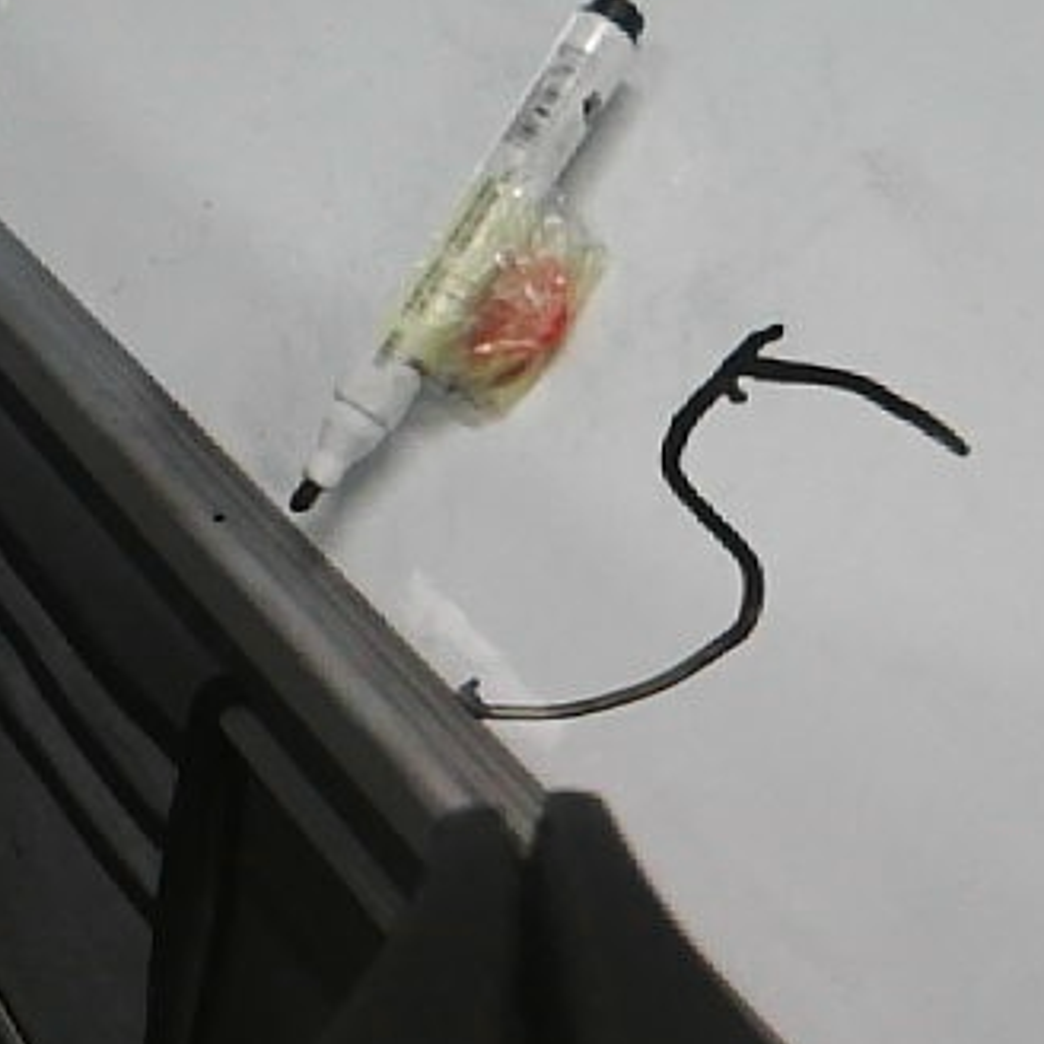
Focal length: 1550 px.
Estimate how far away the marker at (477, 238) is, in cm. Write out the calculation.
Actual size ~ 13.7 cm
Opposite edges: (308, 508), (627, 2)
Size in the image = sqrt((627 - 308)**2 + (508 - 2)**2) = 598 px
Depth = focal length * actual size / size in the image = 1550 * 13.7 / 598 = 35.5 cm
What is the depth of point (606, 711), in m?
0.302
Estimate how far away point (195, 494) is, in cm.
36.3
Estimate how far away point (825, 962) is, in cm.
26.8
